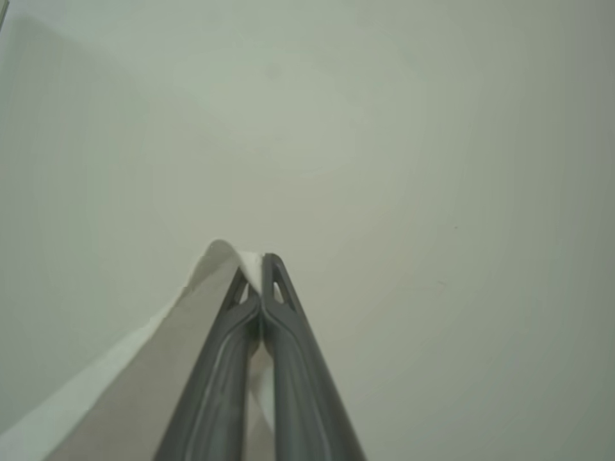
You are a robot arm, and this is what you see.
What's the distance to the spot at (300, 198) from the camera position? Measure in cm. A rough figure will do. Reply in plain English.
Seen from the camera, the spot at (300, 198) lies at a depth of 55 centimetres.

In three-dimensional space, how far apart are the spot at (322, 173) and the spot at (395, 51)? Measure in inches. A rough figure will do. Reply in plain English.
The spot at (322, 173) and the spot at (395, 51) are 11 inches apart.

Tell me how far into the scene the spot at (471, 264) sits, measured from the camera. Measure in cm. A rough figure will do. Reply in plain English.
The spot at (471, 264) has a depth from the camera of 56 centimetres.

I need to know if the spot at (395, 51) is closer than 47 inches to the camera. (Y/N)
Y

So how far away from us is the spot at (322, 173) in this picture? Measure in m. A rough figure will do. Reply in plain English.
From where the picture was taken, the spot at (322, 173) is about 0.56 metres away.

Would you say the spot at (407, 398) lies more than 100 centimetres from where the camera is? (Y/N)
N

